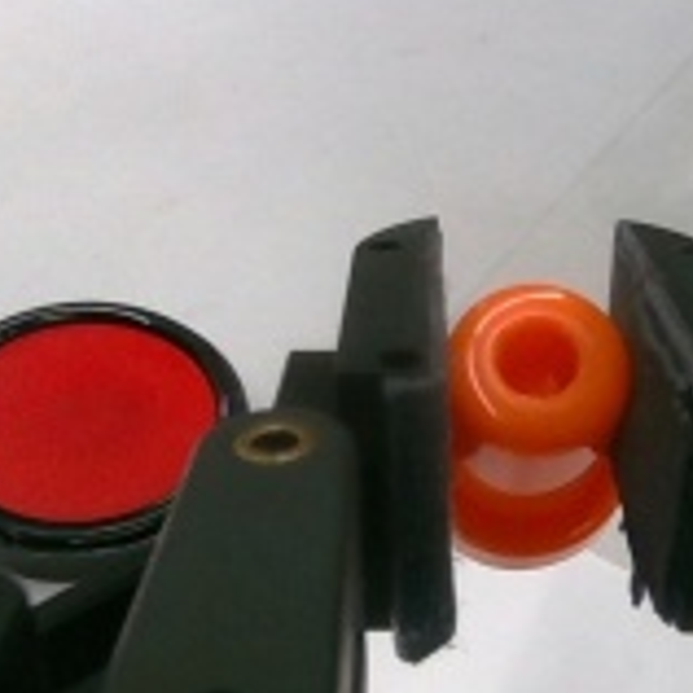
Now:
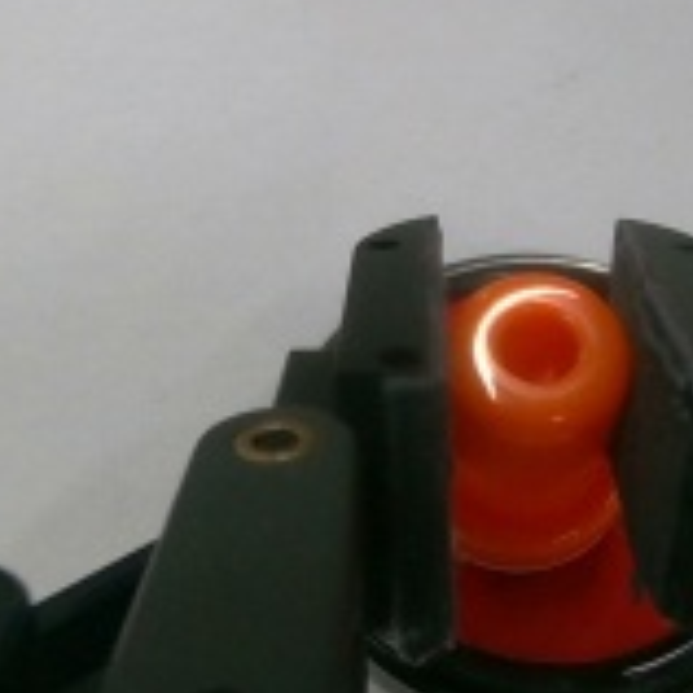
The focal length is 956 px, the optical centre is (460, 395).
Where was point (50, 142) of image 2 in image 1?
out of view
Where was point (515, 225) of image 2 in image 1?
[109, 295]
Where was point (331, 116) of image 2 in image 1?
out of view
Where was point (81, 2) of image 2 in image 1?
out of view
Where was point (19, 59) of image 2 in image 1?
out of view
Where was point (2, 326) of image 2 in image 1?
out of view
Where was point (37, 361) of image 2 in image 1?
out of view
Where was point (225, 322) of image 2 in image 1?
out of view
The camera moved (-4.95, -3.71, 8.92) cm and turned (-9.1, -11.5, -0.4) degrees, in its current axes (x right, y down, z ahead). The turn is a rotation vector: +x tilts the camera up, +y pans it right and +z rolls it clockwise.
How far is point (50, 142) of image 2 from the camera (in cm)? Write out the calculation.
Match in image 1: out of view, so can't triangulate
Depth by eye ≈ 16.5 cm
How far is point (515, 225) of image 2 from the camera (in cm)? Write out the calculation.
Match in image 1: (109, 295)
Lens distortion: small
Corrected for the turn = (109, 295) rotated by (9.1, 11.5, 0.4) degrees = (309, 145)
Shift in x = 309 - 515 = -206 px
Pixels from centre = 309 - 460 = -151 px
Depth = (focal length * move right - pixels from centre * move ahead) / shift = (956 * (-4.95) - (-151) * 8.92) / (-206) = (-4732.2 - (-1346.92)) / (-206) = -3385.28 / (-206) = 16.4 cm
